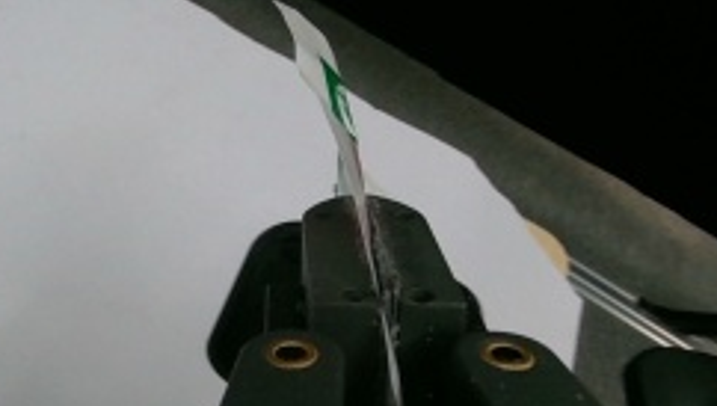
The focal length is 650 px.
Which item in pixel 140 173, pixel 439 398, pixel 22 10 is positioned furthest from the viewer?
pixel 22 10

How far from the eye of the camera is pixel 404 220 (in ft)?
0.376

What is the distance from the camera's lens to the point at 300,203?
15.59 inches

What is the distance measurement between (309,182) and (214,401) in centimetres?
15.6

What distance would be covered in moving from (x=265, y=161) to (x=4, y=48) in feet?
0.576

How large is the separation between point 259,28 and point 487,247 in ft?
4.000

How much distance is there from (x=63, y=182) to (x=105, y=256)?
0.052 meters

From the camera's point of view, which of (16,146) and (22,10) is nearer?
(16,146)

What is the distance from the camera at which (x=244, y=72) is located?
447 millimetres

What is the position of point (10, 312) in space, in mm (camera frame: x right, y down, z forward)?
(-164, 52, 288)

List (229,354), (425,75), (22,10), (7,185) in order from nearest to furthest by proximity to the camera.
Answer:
1. (229,354)
2. (7,185)
3. (22,10)
4. (425,75)

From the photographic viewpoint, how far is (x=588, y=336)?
1.332m

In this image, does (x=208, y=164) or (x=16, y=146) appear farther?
(x=208, y=164)

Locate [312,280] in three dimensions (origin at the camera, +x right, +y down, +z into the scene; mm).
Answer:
(-7, 11, 90)

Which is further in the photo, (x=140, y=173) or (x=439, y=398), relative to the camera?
(x=140, y=173)

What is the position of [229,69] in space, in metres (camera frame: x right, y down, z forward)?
(-0.090, -0.093, 0.442)

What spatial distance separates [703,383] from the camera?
42.3 centimetres

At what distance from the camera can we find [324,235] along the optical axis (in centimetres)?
10.6

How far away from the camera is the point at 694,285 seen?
61.58 inches

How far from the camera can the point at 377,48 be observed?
1.641 metres

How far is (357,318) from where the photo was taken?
8.3 cm

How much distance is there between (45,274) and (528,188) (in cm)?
135.3

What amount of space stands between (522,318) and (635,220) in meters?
1.343
